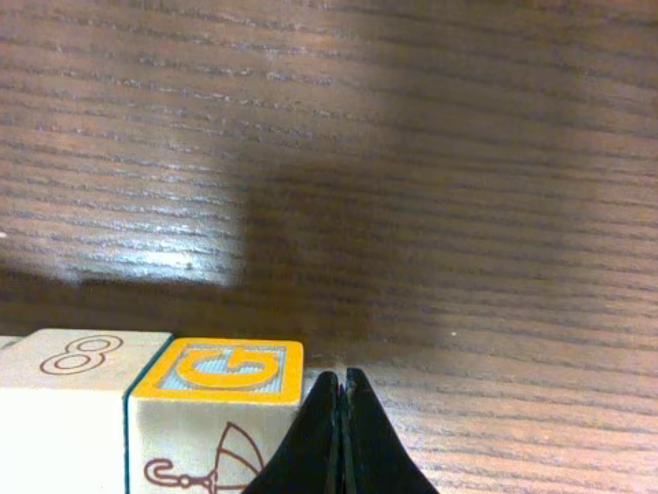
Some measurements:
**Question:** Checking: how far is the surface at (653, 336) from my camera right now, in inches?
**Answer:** About 4.3 inches.

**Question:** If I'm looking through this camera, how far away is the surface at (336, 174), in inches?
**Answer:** I'd say 4.0 inches.

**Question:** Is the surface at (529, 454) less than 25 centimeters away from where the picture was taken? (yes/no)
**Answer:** Yes

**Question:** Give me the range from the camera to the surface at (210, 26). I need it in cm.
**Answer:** Looks like 9.5 centimeters.

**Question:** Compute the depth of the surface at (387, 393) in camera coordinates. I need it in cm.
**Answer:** Looks like 10.9 centimeters.

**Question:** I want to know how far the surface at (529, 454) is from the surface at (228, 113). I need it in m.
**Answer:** Around 0.112 meters.

